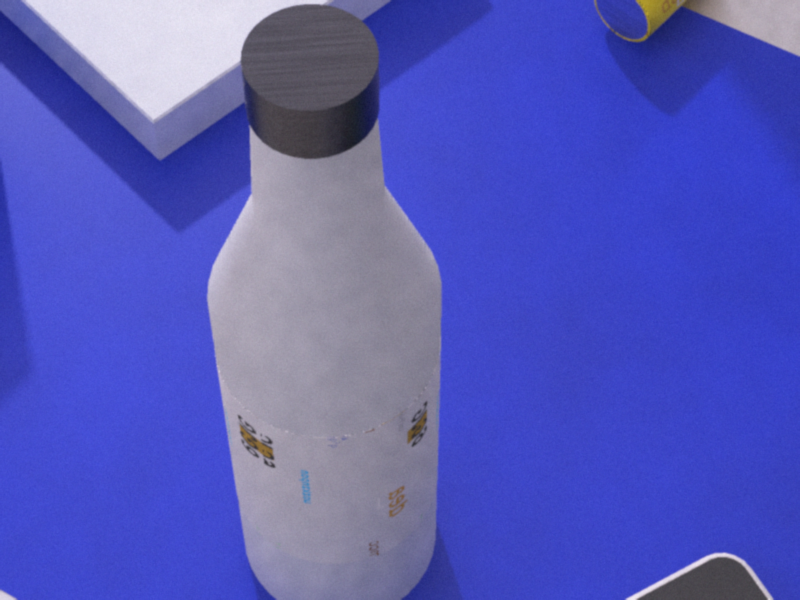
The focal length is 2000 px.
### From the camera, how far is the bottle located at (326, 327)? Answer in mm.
483 mm

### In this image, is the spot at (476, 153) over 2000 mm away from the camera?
no

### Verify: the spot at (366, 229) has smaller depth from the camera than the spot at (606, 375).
yes

